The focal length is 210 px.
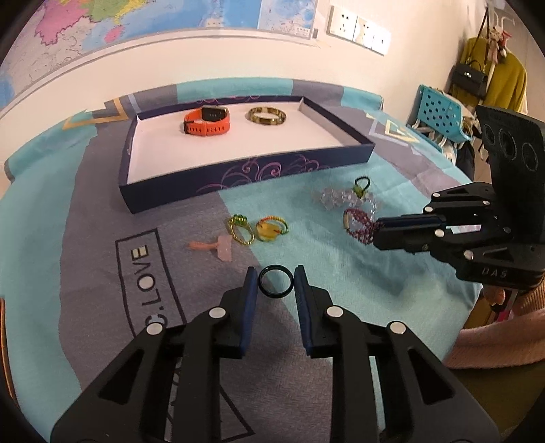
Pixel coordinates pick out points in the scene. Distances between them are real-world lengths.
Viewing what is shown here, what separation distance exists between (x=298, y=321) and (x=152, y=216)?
142mm

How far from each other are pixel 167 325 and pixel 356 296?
0.430ft

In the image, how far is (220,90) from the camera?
13.37 inches

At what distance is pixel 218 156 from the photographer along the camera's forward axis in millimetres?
223

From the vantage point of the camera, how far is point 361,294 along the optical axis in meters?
0.140

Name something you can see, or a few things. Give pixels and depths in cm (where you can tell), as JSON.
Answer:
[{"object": "dark blue tray", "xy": [237, 176], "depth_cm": 18.6}, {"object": "green-gold ring", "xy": [239, 229]}, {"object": "blue chair", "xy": [439, 114], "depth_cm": 58.9}, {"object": "black ring", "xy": [276, 280]}, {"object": "orange watch", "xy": [206, 121]}, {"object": "yellow pendant", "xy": [271, 229], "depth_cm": 16.0}]

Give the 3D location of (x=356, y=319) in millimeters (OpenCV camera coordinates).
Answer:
(33, 40, 72)

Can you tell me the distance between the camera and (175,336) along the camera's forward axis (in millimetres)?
68

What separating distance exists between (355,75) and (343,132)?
0.356 m

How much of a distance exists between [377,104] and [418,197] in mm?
498

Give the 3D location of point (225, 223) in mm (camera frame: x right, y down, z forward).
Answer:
(-39, 3, 166)

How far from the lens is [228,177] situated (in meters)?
0.182

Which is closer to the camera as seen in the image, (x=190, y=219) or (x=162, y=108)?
(x=190, y=219)

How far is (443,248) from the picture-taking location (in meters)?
0.101

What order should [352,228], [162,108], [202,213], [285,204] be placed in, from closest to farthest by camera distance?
[352,228] < [202,213] < [285,204] < [162,108]

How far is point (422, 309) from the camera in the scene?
13.3 centimetres

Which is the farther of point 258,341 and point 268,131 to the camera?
point 268,131

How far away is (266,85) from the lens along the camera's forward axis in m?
0.379
